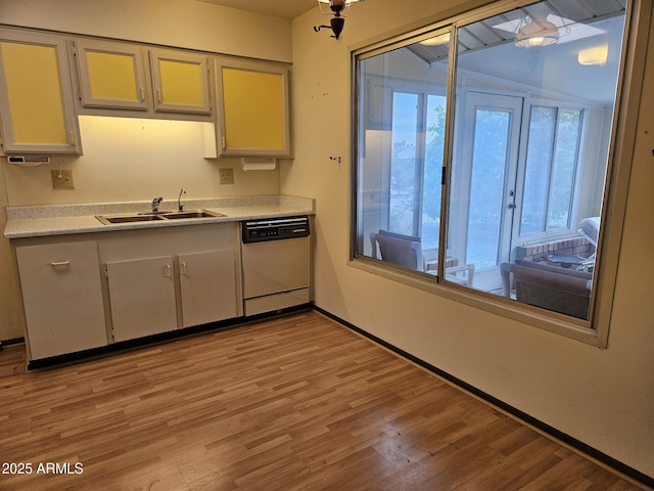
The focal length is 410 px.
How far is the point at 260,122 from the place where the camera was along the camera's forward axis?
354 centimetres

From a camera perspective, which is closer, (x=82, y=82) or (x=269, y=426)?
(x=269, y=426)

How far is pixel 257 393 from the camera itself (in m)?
2.41

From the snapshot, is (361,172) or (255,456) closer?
(255,456)

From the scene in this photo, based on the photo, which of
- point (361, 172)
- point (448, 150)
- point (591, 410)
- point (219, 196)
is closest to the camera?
point (591, 410)

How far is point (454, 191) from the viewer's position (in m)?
2.52

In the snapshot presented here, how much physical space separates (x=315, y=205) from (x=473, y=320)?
1.77 meters

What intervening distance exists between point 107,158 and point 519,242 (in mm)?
3037

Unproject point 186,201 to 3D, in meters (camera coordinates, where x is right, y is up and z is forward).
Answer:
(-1.22, 0.39, 3.57)

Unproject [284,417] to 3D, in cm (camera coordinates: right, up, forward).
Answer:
(-22, -91, 218)

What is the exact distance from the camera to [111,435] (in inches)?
80.6

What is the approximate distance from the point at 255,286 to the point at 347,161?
4.18ft

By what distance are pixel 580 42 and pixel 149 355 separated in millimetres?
3204

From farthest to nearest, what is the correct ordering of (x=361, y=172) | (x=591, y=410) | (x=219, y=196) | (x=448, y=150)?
1. (x=219, y=196)
2. (x=361, y=172)
3. (x=448, y=150)
4. (x=591, y=410)

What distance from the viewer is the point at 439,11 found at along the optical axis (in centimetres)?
231

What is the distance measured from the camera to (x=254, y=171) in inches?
154

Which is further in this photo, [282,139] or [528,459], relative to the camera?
[282,139]

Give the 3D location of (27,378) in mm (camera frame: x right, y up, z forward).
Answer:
(-1872, -833, 2574)

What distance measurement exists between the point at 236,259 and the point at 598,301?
96.0 inches

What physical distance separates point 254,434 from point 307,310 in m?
1.79

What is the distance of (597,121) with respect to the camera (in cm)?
189

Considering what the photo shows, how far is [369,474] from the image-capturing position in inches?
70.2

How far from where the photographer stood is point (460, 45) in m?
2.30
